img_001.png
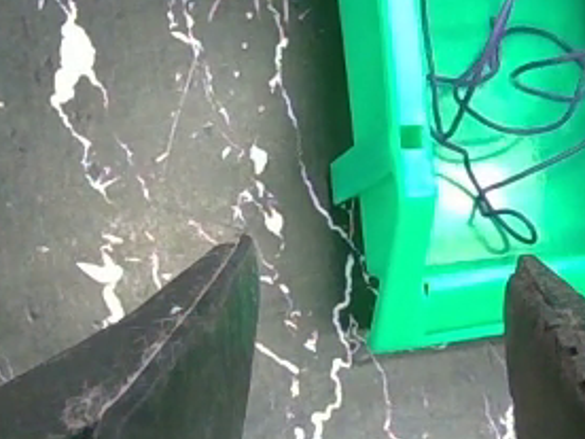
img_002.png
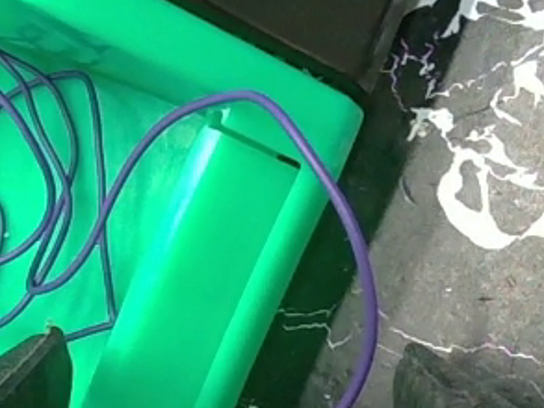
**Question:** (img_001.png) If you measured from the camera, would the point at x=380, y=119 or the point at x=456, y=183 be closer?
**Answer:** The point at x=380, y=119

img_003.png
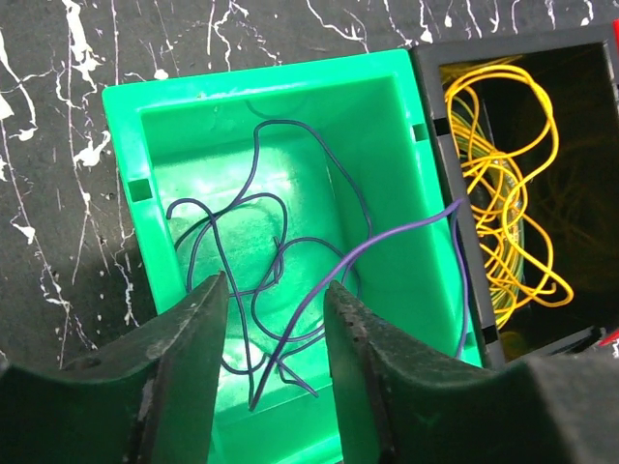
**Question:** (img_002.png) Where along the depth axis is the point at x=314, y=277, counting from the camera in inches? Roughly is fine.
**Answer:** 7 inches

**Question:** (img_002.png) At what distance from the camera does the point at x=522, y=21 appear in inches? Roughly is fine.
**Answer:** 7 inches

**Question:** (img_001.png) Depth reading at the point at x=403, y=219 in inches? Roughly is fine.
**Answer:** 10 inches

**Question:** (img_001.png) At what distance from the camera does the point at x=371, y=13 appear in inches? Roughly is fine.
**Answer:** 11 inches

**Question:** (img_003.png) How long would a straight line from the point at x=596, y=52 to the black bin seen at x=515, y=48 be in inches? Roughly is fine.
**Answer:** 2 inches

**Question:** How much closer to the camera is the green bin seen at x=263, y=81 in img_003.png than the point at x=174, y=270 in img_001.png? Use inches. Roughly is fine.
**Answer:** 6 inches

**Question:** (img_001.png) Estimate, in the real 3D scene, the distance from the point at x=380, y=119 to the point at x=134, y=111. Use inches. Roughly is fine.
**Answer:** 3 inches

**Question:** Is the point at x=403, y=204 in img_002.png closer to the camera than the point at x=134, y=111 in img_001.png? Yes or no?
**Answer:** Yes

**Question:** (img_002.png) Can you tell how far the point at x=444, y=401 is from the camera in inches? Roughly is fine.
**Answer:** 4 inches

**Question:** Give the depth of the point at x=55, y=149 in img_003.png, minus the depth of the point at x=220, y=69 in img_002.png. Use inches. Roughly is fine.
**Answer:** 2 inches

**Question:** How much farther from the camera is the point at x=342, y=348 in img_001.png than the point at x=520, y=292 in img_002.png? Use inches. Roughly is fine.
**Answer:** 6 inches

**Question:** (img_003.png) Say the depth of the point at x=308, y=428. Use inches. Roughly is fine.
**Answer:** 8 inches

